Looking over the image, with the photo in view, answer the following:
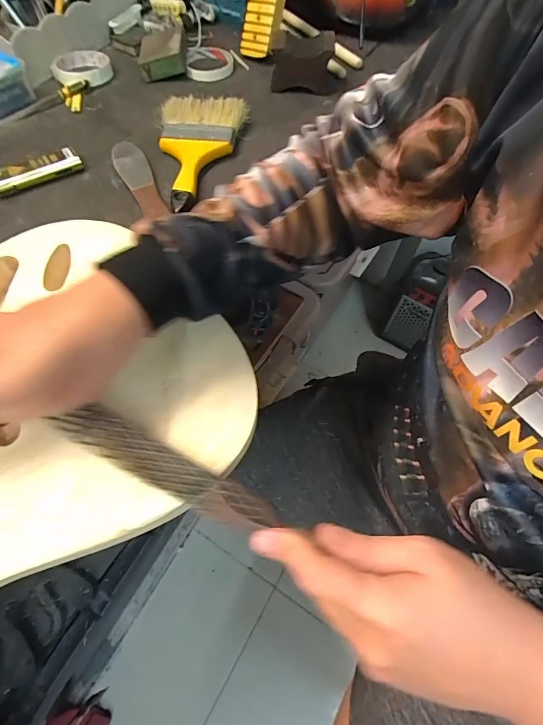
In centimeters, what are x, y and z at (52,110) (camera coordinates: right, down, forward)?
(-32.3, -37.0, 52.5)

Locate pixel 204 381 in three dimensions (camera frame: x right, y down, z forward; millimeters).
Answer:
(-57, 16, 302)

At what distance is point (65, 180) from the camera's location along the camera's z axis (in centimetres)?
45.9

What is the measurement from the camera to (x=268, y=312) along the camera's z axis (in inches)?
28.35

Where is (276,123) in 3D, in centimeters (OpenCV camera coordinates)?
(0.7, -35.9, 53.7)

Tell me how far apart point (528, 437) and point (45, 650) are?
693 millimetres

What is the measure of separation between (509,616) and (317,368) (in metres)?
0.993

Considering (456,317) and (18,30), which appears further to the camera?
(18,30)

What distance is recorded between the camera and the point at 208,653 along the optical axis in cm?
86.8

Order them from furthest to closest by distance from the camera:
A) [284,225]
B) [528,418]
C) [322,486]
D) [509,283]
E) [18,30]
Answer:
1. [18,30]
2. [322,486]
3. [284,225]
4. [528,418]
5. [509,283]

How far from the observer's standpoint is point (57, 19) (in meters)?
0.541

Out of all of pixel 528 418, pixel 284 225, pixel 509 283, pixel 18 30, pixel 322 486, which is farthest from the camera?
pixel 18 30

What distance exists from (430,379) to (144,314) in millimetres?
256

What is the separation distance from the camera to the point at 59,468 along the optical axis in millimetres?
255

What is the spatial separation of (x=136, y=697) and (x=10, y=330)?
97.0 centimetres

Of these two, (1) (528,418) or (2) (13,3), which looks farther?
(2) (13,3)

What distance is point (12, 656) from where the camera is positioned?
20.18 inches

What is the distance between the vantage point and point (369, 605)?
196mm

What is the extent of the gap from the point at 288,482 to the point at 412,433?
0.203m

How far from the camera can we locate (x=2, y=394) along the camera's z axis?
21.6cm

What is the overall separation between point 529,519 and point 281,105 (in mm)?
617

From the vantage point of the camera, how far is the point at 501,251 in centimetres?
18.9
